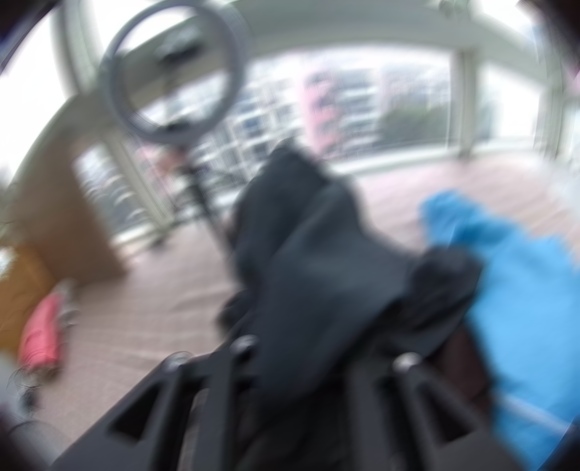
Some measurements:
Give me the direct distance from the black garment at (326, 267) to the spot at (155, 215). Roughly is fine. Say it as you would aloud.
fifty-six centimetres
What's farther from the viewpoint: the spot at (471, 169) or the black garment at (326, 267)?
the spot at (471, 169)
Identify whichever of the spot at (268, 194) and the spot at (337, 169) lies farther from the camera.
the spot at (337, 169)
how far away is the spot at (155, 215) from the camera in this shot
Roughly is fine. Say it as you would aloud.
fifty centimetres
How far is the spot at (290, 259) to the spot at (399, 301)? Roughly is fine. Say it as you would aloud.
five centimetres
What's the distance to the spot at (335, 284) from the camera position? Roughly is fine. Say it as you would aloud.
eight centimetres
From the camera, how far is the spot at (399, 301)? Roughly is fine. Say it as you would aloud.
eight centimetres
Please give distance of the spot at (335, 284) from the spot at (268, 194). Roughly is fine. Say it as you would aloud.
six centimetres
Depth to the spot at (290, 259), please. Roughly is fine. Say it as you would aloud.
eight centimetres
